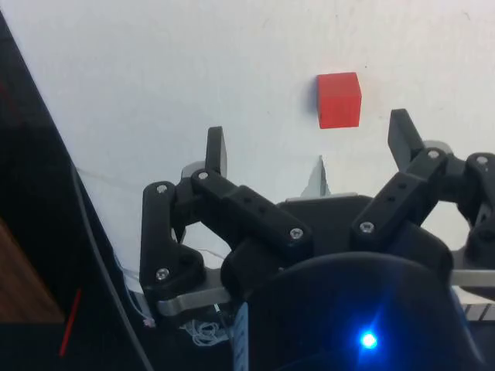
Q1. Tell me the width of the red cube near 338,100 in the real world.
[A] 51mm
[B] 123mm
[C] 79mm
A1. [A] 51mm

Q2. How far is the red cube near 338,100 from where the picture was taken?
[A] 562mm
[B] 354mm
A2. [A] 562mm

